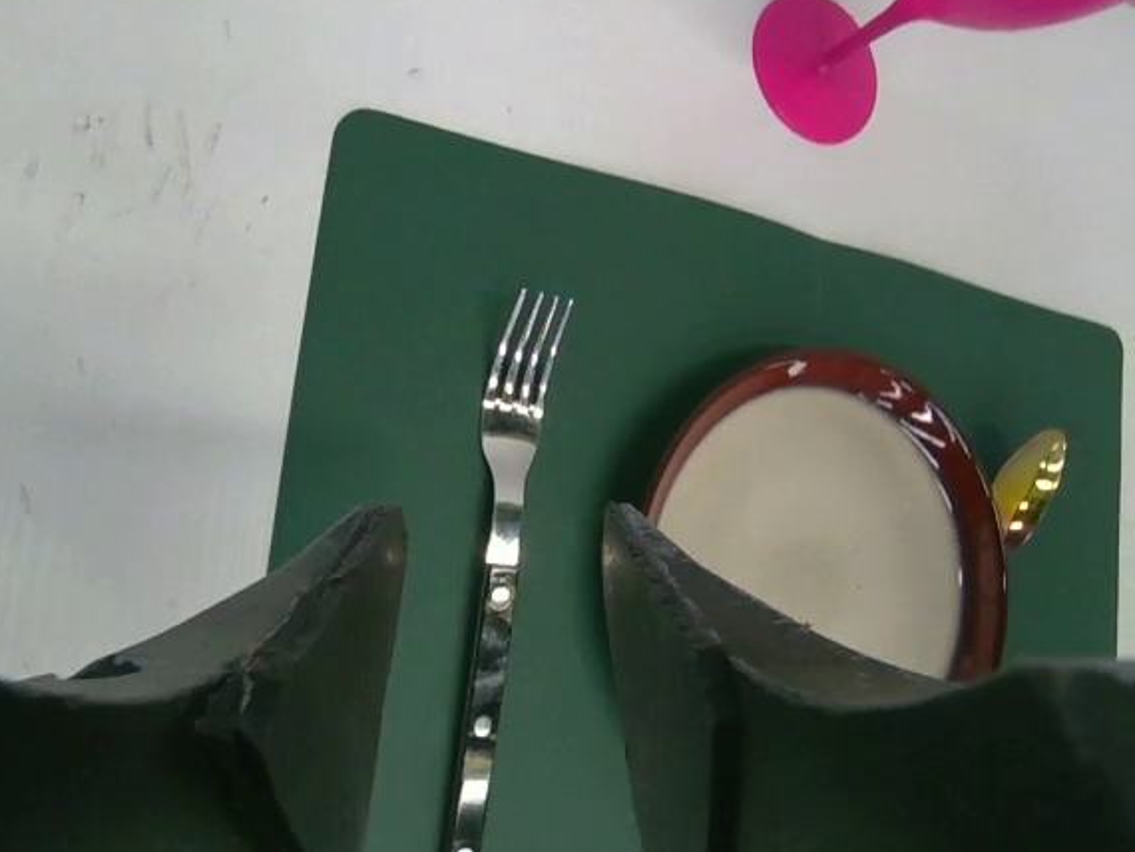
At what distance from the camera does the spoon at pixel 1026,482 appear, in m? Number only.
0.364
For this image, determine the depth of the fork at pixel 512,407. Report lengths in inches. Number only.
11.6
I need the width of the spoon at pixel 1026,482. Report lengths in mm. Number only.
27
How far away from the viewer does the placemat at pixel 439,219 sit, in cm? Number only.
29.3
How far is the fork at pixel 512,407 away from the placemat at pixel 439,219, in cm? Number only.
7.6
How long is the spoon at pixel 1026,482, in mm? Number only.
52
